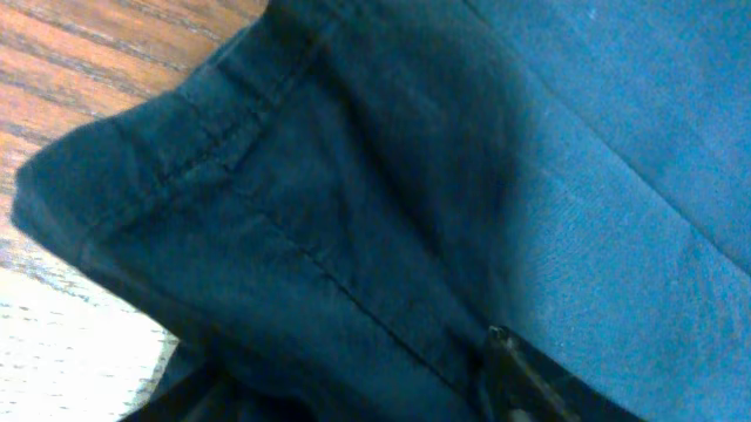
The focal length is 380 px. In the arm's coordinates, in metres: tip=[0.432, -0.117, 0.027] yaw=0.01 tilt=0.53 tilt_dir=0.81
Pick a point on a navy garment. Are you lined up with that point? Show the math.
Navy garment: pixel (428, 169)
Going straight down, the gripper lands at: (342, 311)
Offset right in the picture: about 0.031 m
Offset up in the picture: about 0.046 m
Picture right, in the arm's axes = (cos(yaw), sin(yaw)) = (cos(0.01), sin(0.01)) = (1.000, 0.010)
Picture up, in the arm's axes = (-sin(yaw), cos(yaw)) = (-0.010, 1.000)
Move = offset right * picture right + offset up * picture up = 0.031 * (1.000, 0.010) + 0.046 * (-0.010, 1.000) = (0.031, 0.046) m
Target = tip + move = (0.432, -0.117) + (0.031, 0.046) = (0.463, -0.071) m
Distance to move = sqrt(0.031^2 + 0.046^2) = 0.055 m
Lined up (within 0.02 m)? 0.055 >= 0.02, so no
